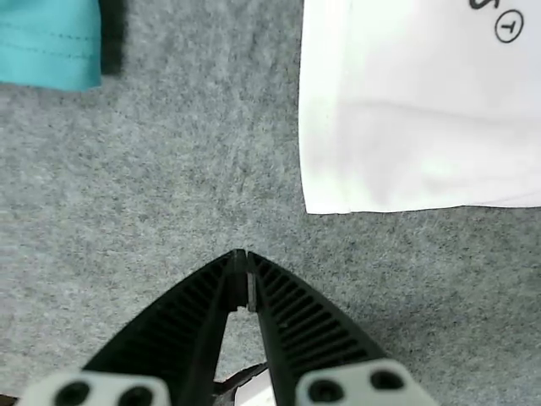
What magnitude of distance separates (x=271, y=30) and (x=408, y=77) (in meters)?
0.061

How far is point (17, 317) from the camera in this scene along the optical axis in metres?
0.229

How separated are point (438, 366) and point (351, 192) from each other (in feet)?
0.461

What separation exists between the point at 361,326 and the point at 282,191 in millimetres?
101

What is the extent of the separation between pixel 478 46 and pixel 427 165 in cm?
5.3

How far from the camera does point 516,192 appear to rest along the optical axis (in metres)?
0.187

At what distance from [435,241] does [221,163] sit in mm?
119

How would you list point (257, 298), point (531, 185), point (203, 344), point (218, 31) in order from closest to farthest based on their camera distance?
point (203, 344), point (257, 298), point (218, 31), point (531, 185)

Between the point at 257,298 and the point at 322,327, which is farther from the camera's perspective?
the point at 257,298

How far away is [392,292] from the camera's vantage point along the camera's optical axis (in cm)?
21.7

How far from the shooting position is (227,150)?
0.178m

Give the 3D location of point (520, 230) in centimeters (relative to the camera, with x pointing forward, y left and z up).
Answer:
(20.0, -13.5, -1.7)

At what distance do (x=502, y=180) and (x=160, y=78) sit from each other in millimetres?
165

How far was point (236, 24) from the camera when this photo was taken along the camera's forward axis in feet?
0.505

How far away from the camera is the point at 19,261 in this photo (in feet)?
0.686

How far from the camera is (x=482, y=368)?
244 millimetres

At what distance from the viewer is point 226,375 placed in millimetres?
247

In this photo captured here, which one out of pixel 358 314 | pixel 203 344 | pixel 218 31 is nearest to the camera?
pixel 203 344

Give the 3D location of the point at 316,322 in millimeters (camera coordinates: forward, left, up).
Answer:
(96, -14, -31)

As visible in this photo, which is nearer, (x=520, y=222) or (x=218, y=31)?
(x=218, y=31)

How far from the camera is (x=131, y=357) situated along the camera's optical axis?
0.274 ft

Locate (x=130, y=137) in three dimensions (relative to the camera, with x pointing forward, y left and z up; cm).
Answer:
(17.6, 5.9, 2.8)

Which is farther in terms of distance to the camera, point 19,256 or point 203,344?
point 19,256
